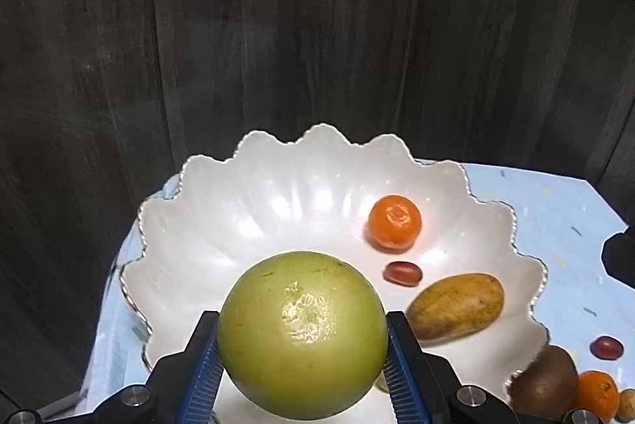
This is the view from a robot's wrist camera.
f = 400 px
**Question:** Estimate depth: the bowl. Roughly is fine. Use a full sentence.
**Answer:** From the viewpoint of this photo, the bowl is 304 millimetres away.

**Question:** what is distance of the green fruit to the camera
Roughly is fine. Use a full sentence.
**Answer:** The green fruit lies at roughly 89 millimetres from the camera.

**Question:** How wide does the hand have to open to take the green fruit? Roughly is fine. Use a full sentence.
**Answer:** A grasp on the green fruit requires a jaw opening of about 43 millimetres.

